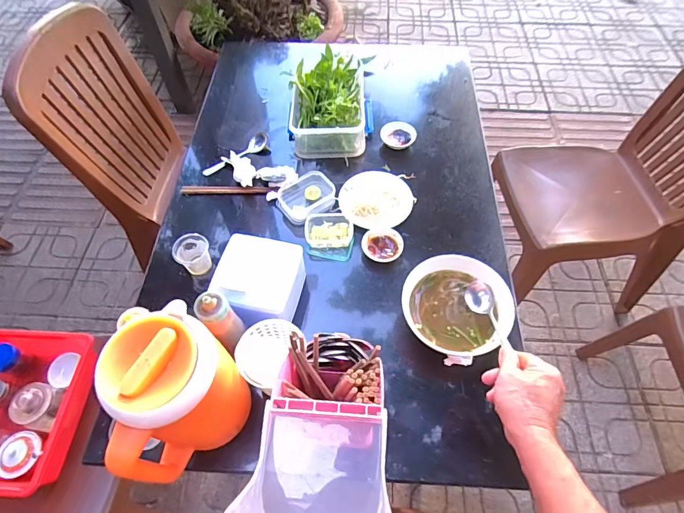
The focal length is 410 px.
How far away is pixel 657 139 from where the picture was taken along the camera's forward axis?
1097 mm

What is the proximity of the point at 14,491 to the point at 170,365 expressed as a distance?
545mm

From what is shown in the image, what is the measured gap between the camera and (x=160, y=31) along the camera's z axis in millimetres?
1554

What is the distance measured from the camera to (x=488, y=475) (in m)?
0.595

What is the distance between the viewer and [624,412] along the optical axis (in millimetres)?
1246

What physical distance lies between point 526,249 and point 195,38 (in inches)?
59.72

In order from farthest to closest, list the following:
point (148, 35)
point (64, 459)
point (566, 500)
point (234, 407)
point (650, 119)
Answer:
point (148, 35) > point (650, 119) > point (64, 459) > point (234, 407) > point (566, 500)

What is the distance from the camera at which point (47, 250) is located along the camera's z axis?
1.559 meters

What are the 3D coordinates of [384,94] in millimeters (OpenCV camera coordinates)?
(105, -402, 1018)

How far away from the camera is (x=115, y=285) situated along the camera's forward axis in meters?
1.480

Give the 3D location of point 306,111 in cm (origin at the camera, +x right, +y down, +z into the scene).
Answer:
(-7.9, -32.1, 90.9)

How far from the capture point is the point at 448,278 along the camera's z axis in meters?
0.710

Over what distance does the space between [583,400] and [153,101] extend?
156.0 cm

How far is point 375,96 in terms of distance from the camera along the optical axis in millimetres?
1015

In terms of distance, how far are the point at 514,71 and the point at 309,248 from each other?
1713 millimetres

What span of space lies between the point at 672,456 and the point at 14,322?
2.124 metres

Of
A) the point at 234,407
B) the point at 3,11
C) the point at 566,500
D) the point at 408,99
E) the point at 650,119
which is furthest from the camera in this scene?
the point at 3,11

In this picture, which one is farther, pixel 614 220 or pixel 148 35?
pixel 148 35

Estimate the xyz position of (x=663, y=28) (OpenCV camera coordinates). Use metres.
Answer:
(1.590, -1.127, 2.022)

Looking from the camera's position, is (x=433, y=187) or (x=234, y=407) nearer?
(x=234, y=407)

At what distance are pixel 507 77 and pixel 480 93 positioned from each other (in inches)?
6.51

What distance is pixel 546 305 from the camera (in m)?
1.435

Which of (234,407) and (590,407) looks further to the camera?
(590,407)
